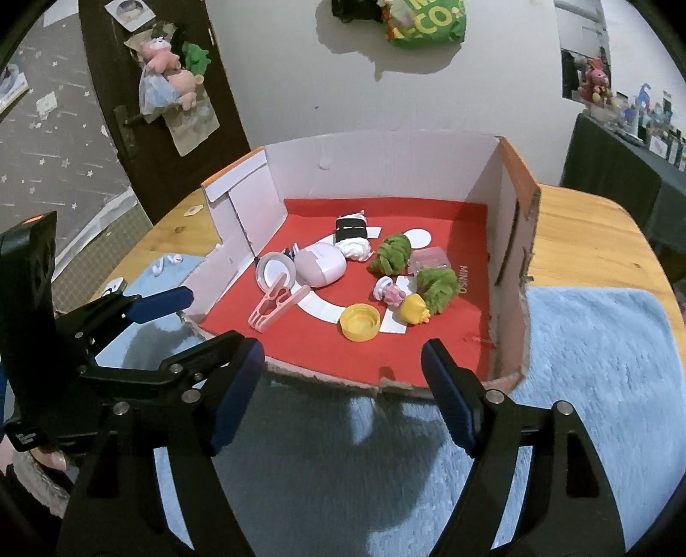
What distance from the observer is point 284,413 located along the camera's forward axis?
6.64 inches

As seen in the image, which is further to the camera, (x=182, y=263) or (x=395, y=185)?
(x=182, y=263)

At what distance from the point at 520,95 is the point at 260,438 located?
1366 mm

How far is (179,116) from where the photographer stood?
3.113ft

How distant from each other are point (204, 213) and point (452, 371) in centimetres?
52.4

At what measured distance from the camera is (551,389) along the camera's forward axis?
5.06 inches

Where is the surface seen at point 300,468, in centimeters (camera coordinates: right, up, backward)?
(-2.6, -12.7, -13.7)

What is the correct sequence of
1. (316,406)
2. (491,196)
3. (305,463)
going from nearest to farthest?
(305,463), (316,406), (491,196)

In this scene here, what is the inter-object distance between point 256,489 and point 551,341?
243mm

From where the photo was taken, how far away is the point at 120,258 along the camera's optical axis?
81.5cm

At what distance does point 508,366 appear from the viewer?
4.81 inches

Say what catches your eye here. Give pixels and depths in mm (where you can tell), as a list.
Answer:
- pink clothes peg (275,306): 228 mm
- cardboard box (515,202)
- yellow cap (359,322): 203 mm
- blue fluffy towel (600,364)
- clear round lid (275,272)
- pale pink case (320,268): 234 mm

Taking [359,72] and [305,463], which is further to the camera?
[359,72]

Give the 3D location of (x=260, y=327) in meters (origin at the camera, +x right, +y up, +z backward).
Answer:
(-0.067, -0.046, -0.212)

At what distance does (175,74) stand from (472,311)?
141.8 cm

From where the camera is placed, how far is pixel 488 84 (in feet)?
2.594

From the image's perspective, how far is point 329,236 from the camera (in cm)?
30.6

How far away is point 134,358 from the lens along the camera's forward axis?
0.750 feet
